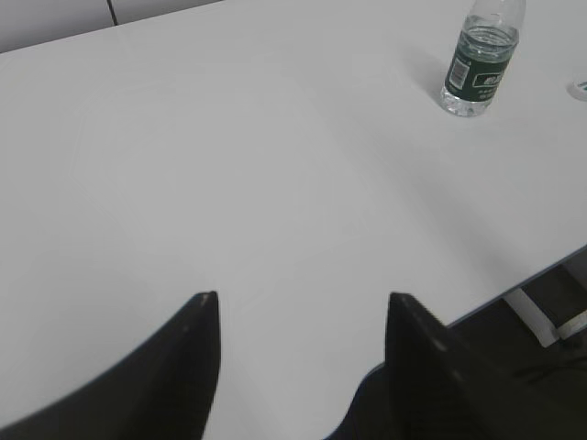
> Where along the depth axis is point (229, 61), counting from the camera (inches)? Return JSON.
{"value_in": 23.2}
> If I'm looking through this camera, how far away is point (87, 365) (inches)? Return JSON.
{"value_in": 13.3}
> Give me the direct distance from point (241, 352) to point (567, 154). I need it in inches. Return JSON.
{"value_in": 15.6}
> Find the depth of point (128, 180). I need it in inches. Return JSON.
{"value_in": 18.0}
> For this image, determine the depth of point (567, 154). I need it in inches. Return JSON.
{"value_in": 19.1}
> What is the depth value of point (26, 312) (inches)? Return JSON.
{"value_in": 14.3}
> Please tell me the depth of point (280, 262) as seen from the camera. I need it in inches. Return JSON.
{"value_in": 15.7}
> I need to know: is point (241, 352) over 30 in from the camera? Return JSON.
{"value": false}
